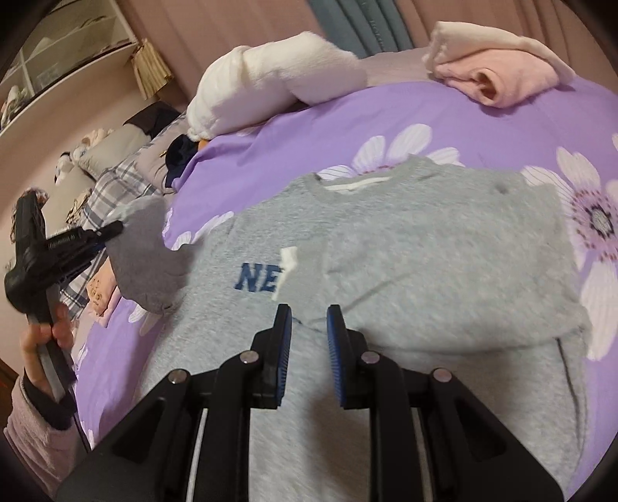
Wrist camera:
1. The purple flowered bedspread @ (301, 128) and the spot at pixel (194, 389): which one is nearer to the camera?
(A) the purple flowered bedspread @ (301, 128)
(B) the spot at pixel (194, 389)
B
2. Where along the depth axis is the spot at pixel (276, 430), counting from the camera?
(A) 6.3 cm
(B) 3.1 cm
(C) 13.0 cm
C
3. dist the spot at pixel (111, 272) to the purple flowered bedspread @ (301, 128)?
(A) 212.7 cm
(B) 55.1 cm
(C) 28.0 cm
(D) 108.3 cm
B
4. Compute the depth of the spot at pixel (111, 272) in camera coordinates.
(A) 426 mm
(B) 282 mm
A
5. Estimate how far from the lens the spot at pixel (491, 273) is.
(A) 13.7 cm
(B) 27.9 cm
A
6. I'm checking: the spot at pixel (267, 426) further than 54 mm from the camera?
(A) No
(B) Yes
B
